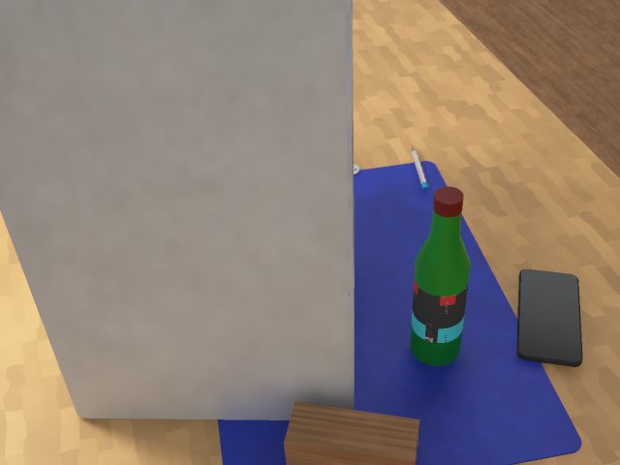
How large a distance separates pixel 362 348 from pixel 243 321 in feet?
0.743

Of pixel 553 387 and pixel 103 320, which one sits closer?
pixel 103 320

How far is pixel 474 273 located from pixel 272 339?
14.35 inches

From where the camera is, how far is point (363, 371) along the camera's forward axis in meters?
0.930

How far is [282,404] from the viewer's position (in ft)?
2.832

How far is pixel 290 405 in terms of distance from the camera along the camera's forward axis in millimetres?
864

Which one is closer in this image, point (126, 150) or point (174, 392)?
point (126, 150)

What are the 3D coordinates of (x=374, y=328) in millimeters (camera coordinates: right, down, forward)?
(80, 120, 981)

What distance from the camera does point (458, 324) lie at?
35.33 inches

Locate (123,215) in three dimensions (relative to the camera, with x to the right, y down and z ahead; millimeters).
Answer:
(-165, -15, 698)

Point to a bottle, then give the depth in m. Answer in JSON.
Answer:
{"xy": [441, 284], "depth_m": 0.847}

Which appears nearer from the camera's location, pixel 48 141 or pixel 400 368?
pixel 48 141

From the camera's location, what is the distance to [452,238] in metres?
0.825

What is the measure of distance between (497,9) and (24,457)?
2.949 metres

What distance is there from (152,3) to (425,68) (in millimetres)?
983

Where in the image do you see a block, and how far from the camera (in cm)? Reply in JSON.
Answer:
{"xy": [349, 437], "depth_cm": 80.2}

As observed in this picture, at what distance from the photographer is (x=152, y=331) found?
796 millimetres

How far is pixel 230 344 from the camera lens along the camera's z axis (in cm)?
80.3

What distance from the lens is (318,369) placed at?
0.823m
